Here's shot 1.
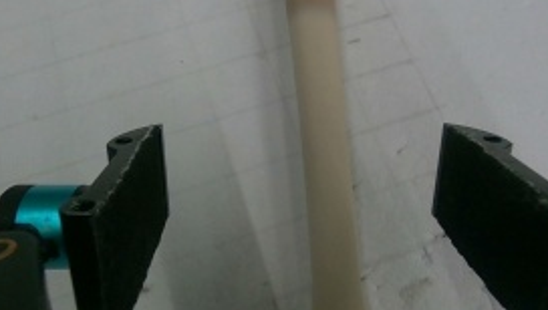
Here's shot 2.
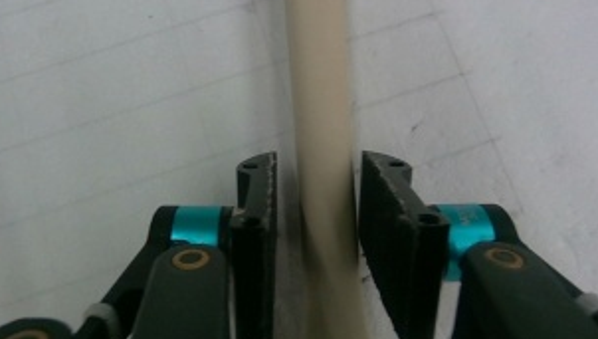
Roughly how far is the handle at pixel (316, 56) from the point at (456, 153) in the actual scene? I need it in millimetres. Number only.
45

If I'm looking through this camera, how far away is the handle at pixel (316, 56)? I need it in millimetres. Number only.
113

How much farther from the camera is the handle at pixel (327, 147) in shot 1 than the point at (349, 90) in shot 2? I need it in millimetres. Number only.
24

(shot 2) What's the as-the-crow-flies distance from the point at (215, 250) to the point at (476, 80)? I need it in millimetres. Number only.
91

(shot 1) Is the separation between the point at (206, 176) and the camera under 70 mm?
no

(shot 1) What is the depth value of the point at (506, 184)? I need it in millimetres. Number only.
78

